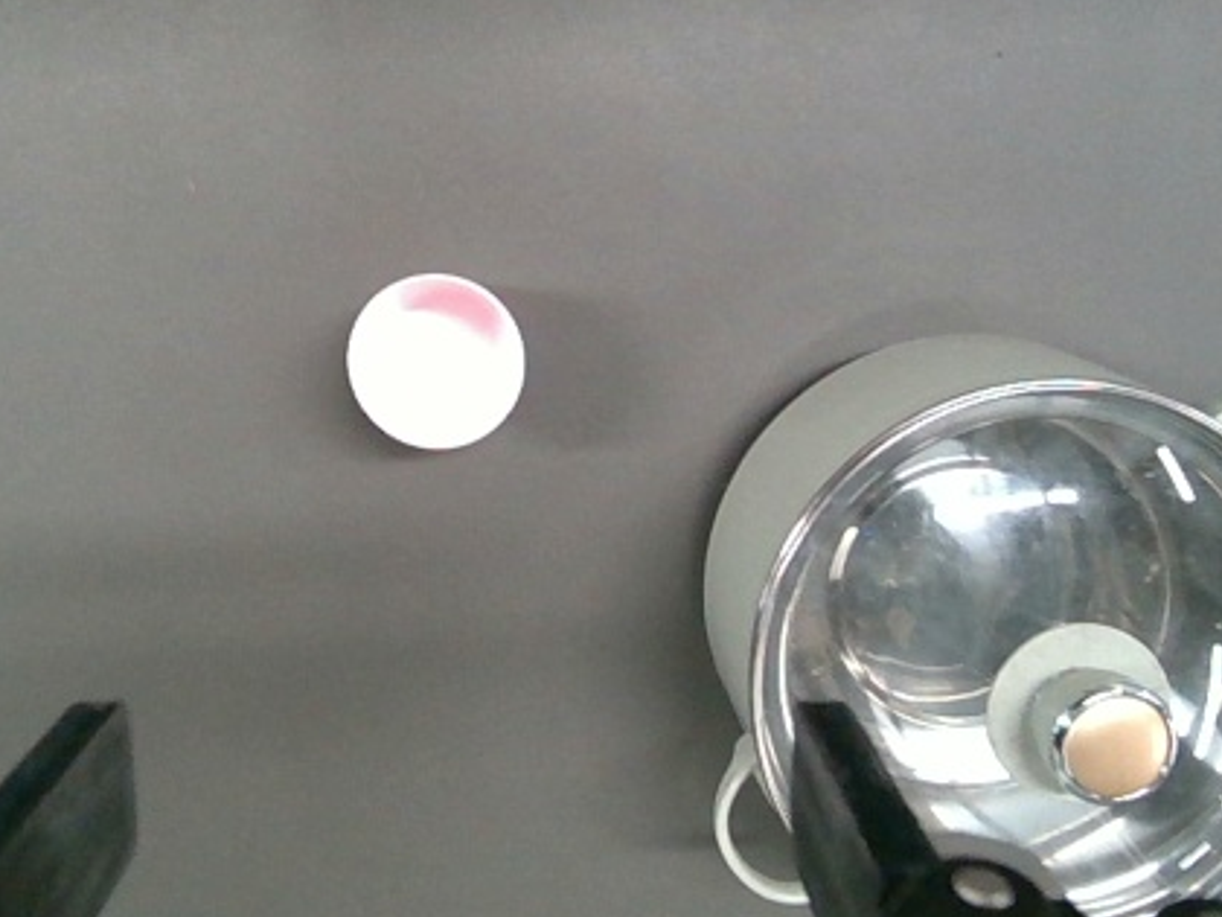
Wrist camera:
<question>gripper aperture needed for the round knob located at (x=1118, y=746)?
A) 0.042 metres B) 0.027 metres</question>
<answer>A</answer>
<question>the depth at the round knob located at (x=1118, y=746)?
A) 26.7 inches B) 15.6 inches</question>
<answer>B</answer>
